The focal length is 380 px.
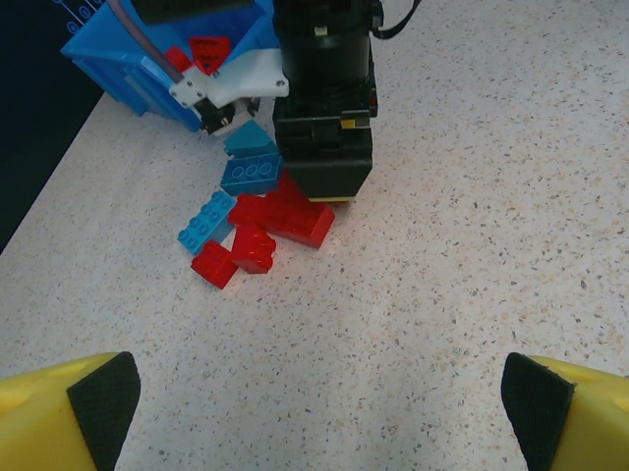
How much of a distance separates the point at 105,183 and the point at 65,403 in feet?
1.66

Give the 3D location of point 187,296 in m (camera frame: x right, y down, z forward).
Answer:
(-0.118, 0.057, 0.353)

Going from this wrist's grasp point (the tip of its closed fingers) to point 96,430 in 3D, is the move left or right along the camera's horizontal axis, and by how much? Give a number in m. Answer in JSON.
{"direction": "left", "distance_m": 0.046}

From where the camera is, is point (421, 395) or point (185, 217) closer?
point (421, 395)

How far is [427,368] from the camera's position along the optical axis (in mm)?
243

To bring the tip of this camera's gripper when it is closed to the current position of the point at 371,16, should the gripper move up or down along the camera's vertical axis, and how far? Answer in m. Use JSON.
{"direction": "up", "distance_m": 0.156}

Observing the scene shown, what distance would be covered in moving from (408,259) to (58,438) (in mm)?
245

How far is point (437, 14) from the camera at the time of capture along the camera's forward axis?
1.298 feet

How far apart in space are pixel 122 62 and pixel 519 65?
0.38 metres

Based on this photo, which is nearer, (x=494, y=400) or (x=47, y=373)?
(x=47, y=373)

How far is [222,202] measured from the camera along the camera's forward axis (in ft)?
1.18

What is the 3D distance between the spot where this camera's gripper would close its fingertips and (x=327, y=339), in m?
0.19

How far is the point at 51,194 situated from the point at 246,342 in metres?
0.43

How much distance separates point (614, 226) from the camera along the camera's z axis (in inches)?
9.34

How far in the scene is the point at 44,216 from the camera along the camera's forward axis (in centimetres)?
52.9

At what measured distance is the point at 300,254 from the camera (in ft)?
1.06

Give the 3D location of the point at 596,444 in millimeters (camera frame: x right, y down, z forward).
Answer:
(47, 35, 63)

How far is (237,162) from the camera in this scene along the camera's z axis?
1.243 ft

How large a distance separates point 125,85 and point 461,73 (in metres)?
0.40

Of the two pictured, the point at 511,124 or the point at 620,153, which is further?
the point at 511,124

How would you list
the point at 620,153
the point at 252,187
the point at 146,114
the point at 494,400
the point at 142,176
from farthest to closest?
1. the point at 146,114
2. the point at 142,176
3. the point at 252,187
4. the point at 620,153
5. the point at 494,400

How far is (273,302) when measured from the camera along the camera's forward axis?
31.2 centimetres

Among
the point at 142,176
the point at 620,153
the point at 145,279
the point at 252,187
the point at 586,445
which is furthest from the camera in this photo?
the point at 142,176

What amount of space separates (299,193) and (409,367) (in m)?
0.17

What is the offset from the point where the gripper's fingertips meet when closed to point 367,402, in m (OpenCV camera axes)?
(0.033, 0.075, 0.155)

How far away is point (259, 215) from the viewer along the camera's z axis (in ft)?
1.10

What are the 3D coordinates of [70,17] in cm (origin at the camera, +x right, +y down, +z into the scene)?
(-38.3, -34.2, 59.4)
